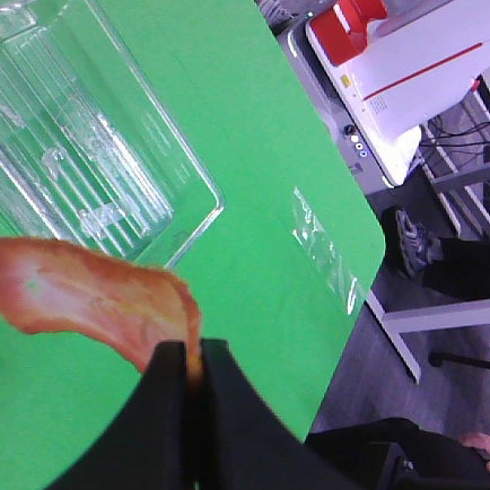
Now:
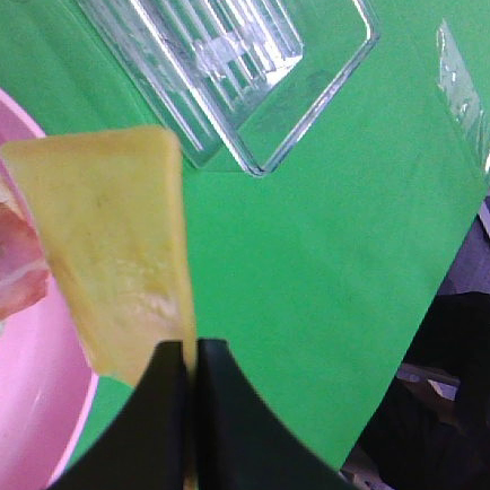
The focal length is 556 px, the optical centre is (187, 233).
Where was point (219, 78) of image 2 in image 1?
[101, 238]
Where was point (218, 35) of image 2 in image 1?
[99, 206]
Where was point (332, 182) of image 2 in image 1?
[206, 318]
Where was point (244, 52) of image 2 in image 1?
[122, 217]
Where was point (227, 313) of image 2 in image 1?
hidden
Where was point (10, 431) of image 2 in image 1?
out of view
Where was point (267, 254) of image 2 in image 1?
hidden
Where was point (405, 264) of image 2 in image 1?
[282, 389]
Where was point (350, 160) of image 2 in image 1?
[222, 300]
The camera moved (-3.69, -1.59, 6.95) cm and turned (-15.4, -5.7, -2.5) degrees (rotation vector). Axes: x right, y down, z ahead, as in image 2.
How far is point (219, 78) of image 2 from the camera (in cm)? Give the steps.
Same point in image 1: (101, 238)
Lens distortion: small
Corrected for the turn = (101, 238) rotated by (15.4, 5.7, 2.5) degrees = (158, 83)
Parallax in x = 158 − 219 = -61 px
Pixels from centre = 158 − 187 = -29 px
Depth = (focal length × move right − pixels from centre × move ahead) ÷ parallax = (556 × (-3.69) − (-29) × 6.95) ÷ (-61) = (-2051.64 − (-201.55)) ÷ (-61) = -1850.09 ÷ (-61) = 30.3 cm
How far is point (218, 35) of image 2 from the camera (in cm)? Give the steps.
Same point in image 1: (99, 206)
Lens distortion: small
Corrected for the turn = (99, 206) rotated by (15.4, 5.7, 2.5) degrees = (157, 49)
Parallax in x = 157 − 218 = -61 px
Pixels from centre = 157 − 187 = -30 px
Depth = (focal length × move right − pixels from centre × move ahead) ÷ parallax = (556 × (-3.69) − (-30) × 6.95) ÷ (-61) = (-2051.64 − (-208.5)) ÷ (-61) = -1843.14 ÷ (-61) = 30.2 cm
